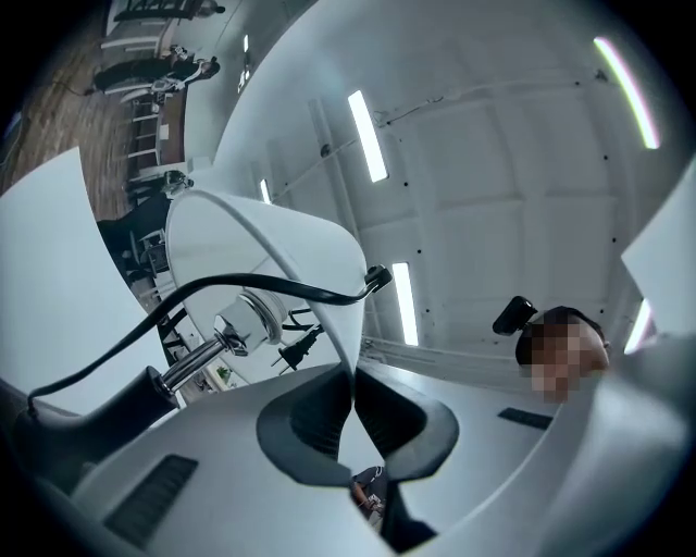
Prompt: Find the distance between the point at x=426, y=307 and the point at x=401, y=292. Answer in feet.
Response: Roughly 3.6 ft.

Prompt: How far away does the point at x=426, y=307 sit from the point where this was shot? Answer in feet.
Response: Roughly 9.1 ft.

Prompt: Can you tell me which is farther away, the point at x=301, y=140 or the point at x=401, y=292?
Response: The point at x=301, y=140.

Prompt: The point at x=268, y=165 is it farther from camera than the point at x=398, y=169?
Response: Yes.

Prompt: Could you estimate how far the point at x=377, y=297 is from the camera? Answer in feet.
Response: Roughly 10.4 ft.

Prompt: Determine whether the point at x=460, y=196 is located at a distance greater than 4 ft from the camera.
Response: Yes.

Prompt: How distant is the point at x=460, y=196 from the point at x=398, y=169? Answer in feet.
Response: Roughly 3.3 ft.

